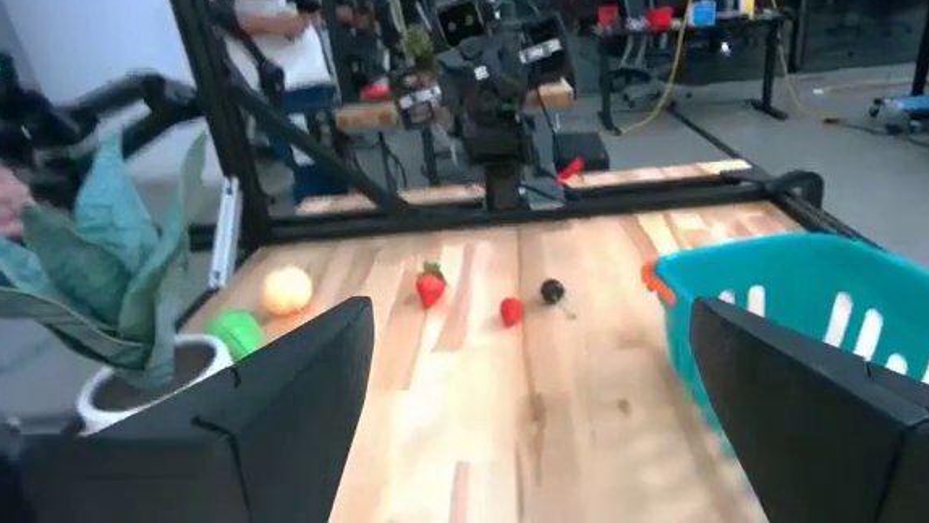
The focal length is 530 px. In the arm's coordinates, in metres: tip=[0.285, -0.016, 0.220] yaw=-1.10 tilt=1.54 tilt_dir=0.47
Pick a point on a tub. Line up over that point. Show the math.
Tub: at (842, 329)
Where the gripper would land: below the image
Error right in the image ≈ 0.242 m
Error up in the image ≈ 0.256 m
Image right, in the arm's axes = (cos(yaw), sin(yaw)) = (cos(-1.10), sin(-1.10)) = (0.454, -0.891)
Image up, in the arm's axes = (-sin(yaw), cos(yaw)) = (0.891, 0.454)
Move = error right × image right + error up × image up = 0.242 × (0.454, -0.891) + 0.256 × (0.891, 0.454) = (0.338, -0.099) m
Goal = tip + move = (0.285, -0.016) + (0.338, -0.099) = (0.623, -0.115) m
Distance to move = √(0.338² + (-0.099)²) = 0.352 m
Lined up before moving (within 0.02 m)? 0.352 ≥ 0.02, so no
